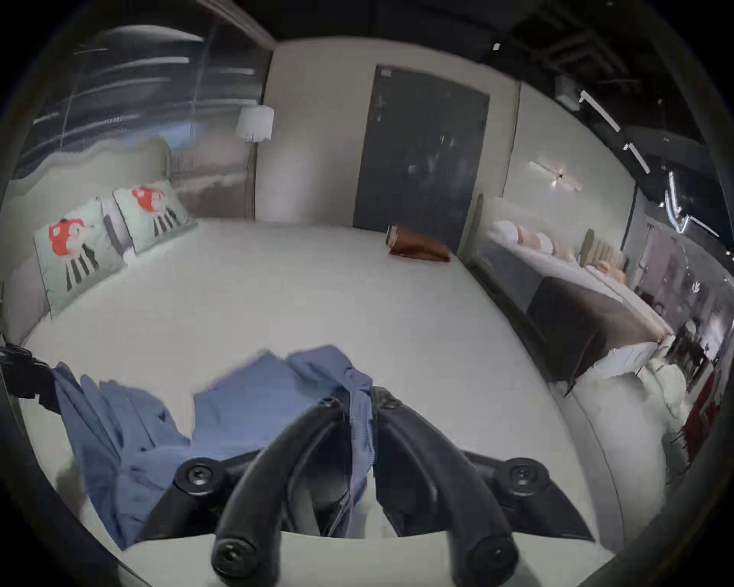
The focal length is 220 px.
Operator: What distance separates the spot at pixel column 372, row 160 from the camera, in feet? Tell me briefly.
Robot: 7.6 ft, roughly.
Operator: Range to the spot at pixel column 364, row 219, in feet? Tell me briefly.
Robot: Approximately 8.9 ft.
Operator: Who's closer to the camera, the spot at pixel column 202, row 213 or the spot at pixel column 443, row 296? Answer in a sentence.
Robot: The spot at pixel column 443, row 296 is nearer.
